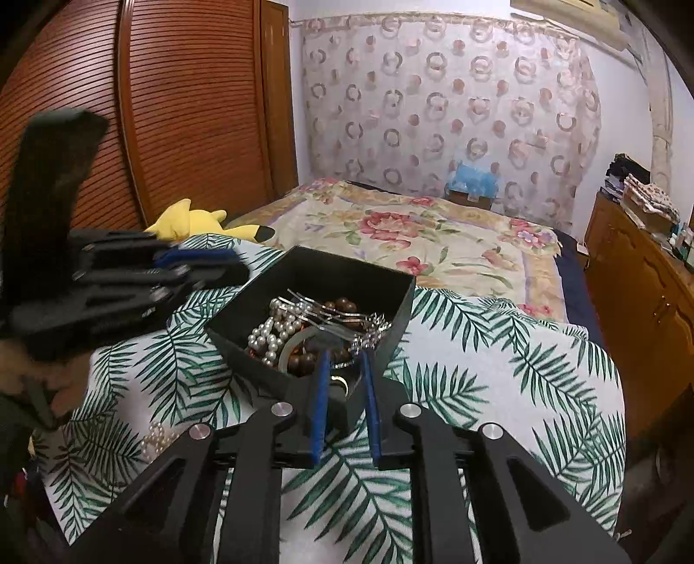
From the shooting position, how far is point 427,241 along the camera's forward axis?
0.97 meters

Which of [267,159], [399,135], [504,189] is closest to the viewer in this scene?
[267,159]

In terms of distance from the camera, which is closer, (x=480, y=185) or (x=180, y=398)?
(x=180, y=398)

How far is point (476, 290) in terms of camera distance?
730 mm

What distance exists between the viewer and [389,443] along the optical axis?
6.7 cm

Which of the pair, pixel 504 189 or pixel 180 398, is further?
pixel 504 189

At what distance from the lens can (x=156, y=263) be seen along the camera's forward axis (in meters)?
0.14

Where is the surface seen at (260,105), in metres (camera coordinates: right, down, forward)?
(-0.424, -0.929, 1.038)

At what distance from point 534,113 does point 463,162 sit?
0.69 meters

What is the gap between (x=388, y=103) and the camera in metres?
1.59

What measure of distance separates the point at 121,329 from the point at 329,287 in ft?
0.66

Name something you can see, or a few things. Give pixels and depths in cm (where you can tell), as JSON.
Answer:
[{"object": "loose pearl strand", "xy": [154, 436]}, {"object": "cloth", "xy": [476, 391], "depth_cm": 19.1}, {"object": "black open box", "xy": [312, 271], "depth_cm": 26.6}]

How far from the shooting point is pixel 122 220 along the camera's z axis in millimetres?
686

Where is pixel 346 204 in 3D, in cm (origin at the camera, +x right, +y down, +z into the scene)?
(0.6, -43.7, 126.8)

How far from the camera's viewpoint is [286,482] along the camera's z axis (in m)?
0.15

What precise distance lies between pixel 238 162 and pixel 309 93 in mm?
1269

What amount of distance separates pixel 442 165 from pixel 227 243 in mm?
1808

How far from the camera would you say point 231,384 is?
210 mm
